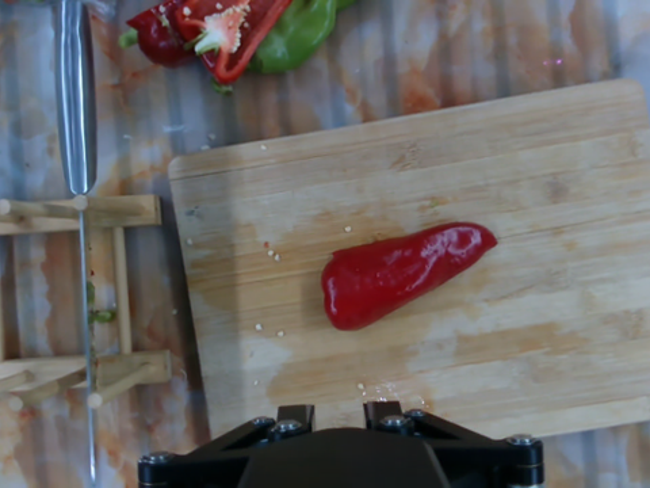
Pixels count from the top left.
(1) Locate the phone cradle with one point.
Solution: Not in view
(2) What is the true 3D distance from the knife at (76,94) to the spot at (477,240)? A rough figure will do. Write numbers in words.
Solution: Twenty-seven centimetres
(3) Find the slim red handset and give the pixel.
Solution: No slim red handset visible
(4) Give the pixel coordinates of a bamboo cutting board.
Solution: (531,161)
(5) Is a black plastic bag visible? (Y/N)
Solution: N
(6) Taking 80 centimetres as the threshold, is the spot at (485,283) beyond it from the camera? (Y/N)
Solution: N
